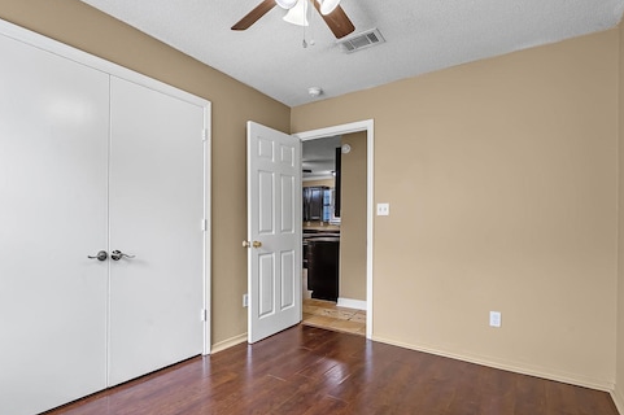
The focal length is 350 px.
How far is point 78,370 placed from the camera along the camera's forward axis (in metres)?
2.15

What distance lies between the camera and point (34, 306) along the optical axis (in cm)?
191

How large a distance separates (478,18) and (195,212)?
8.23ft

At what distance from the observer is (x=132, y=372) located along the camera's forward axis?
247 cm

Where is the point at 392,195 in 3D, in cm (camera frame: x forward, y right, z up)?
(354, 76, 13)

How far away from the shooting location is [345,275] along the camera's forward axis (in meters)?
4.93

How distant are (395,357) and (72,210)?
2760mm

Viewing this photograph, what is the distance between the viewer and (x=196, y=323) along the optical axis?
2.94m

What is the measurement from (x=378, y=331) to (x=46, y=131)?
321cm

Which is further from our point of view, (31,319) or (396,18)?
(396,18)

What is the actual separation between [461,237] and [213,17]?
8.67 feet

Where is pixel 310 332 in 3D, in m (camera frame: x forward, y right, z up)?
(3.78, -0.04, -1.27)

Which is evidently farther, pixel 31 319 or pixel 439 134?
pixel 439 134

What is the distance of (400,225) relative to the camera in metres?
3.50

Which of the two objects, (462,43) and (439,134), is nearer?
(462,43)

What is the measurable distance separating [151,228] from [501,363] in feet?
9.61

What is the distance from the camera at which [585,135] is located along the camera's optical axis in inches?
108

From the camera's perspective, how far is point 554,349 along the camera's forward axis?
9.52 feet

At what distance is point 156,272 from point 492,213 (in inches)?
107

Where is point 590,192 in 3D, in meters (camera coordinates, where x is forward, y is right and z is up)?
(2.75, 1.95, 0.12)

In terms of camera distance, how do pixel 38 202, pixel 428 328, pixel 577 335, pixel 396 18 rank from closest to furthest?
pixel 38 202, pixel 396 18, pixel 577 335, pixel 428 328

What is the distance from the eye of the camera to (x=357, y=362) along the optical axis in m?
3.07

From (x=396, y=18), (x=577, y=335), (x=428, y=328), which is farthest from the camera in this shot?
(x=428, y=328)
